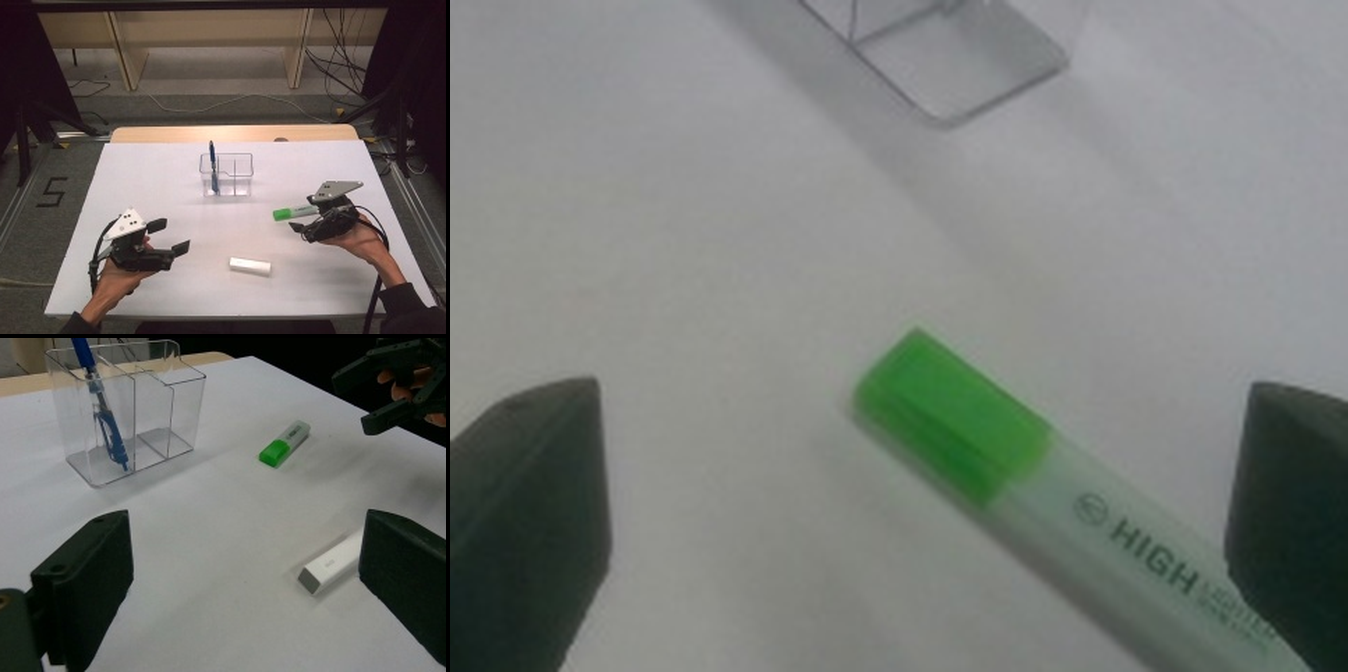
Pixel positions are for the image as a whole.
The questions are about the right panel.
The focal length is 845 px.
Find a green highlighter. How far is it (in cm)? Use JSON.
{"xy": [1075, 531], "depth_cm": 17.4}
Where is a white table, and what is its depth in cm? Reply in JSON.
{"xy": [506, 136], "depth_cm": 23.3}
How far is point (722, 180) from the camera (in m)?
0.231
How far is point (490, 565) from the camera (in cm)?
6.7
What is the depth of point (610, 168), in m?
0.230
